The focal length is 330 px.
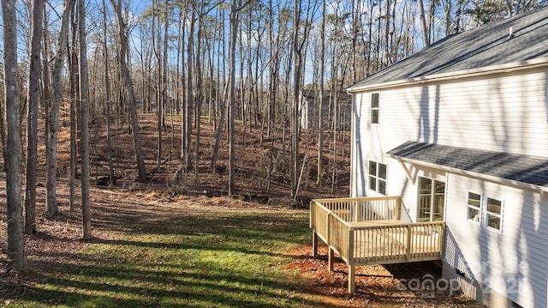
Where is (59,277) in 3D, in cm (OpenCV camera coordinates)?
(-509, 293, 793)

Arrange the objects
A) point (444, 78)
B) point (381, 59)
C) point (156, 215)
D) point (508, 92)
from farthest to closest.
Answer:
point (381, 59) > point (156, 215) > point (444, 78) > point (508, 92)

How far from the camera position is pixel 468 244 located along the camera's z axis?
745 cm

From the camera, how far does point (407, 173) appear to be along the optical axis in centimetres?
951

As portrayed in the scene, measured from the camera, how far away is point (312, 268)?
902 centimetres

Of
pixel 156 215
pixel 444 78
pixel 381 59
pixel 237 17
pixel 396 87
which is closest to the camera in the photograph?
pixel 444 78

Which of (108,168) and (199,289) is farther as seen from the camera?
(108,168)

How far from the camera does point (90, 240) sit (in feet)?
34.0

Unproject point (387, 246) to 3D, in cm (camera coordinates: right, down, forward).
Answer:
(272, 222, 801)

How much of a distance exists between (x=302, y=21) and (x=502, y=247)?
74.1 ft

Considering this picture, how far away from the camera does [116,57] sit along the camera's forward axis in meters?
33.5

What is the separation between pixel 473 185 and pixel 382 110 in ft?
15.4

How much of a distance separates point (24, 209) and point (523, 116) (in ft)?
43.5

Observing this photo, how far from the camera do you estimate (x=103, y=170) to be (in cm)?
2147

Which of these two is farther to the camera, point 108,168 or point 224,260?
point 108,168

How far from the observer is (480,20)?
81.3ft

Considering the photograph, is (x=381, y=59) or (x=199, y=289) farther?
(x=381, y=59)

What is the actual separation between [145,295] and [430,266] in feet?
24.2

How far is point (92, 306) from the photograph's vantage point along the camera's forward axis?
6.81 meters

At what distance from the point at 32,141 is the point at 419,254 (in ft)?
36.2

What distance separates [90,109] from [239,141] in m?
15.7

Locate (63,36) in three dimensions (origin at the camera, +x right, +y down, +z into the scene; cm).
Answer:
(-670, -374, 1066)

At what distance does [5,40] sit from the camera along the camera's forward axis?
292 inches
